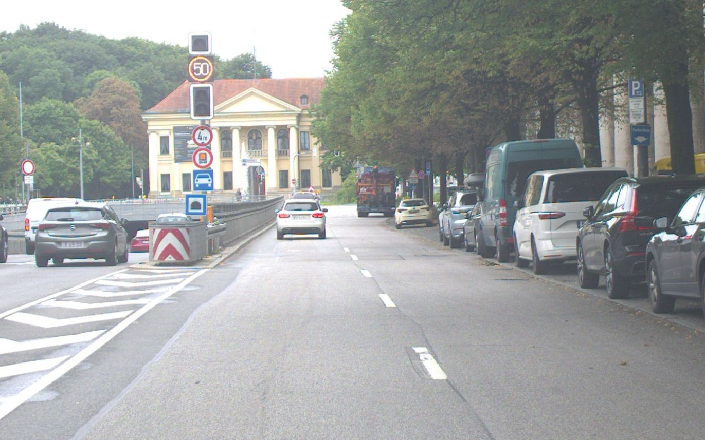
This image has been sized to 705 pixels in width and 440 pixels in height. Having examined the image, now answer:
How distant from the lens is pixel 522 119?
64.1 m

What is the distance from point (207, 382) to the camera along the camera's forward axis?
14.4 metres

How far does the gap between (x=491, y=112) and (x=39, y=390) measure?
54794 millimetres

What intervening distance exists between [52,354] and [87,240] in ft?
70.3

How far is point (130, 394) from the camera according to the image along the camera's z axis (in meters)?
13.4

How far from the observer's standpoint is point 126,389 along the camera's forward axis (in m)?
13.9

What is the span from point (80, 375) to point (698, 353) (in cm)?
584

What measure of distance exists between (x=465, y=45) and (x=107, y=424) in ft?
67.3

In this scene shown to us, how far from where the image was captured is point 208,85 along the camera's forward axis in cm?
4853

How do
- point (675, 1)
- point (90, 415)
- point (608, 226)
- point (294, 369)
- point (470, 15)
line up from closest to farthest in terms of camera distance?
point (90, 415), point (294, 369), point (608, 226), point (675, 1), point (470, 15)

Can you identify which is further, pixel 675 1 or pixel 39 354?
pixel 675 1

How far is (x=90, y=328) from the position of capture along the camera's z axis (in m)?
20.0

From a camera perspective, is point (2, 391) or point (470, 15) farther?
point (470, 15)

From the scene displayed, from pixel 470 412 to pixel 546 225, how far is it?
20.3 meters

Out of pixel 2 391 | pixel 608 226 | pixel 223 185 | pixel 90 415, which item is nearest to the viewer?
pixel 90 415

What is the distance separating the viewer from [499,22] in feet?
104

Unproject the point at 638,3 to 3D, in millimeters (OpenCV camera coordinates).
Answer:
(5127, -3858, 31597)

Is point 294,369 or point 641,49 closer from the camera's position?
point 294,369

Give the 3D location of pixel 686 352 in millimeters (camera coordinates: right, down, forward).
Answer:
(3174, 1259, 16782)

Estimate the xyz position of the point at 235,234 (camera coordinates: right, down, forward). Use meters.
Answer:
(-3.15, 0.40, 47.44)

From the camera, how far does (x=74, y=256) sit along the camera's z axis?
38.5 meters

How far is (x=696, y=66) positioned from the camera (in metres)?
31.6

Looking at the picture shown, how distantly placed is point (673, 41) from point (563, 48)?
420 inches
